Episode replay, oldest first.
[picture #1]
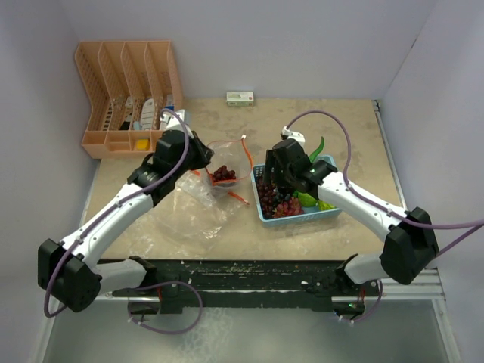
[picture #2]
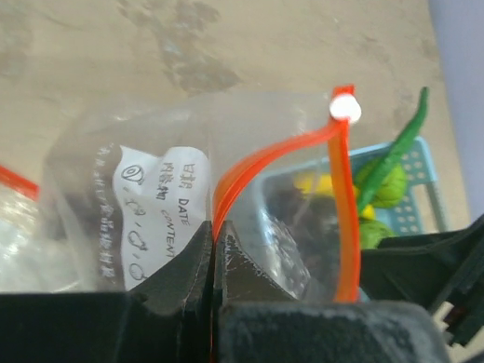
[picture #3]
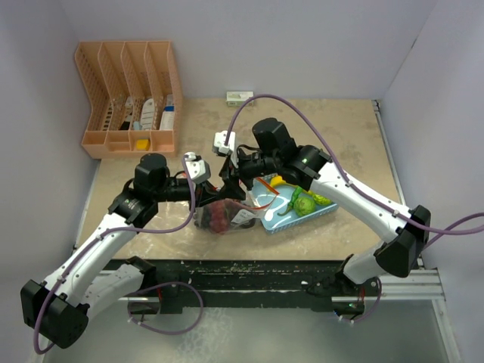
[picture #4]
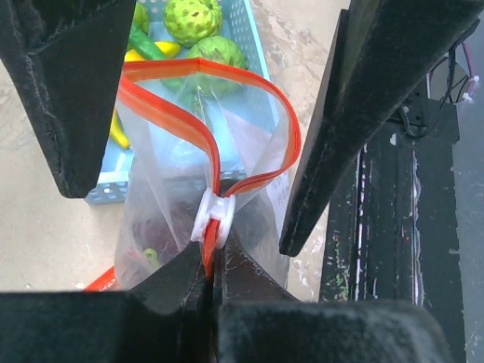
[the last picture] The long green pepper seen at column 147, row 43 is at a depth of 0.408 m.
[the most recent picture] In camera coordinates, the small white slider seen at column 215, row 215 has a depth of 0.104 m.
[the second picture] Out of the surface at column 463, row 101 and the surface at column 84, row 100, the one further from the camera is the surface at column 463, row 101.
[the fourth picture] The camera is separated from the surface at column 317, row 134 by 0.078 m.
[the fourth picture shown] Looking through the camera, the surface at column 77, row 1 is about 0.083 m away.
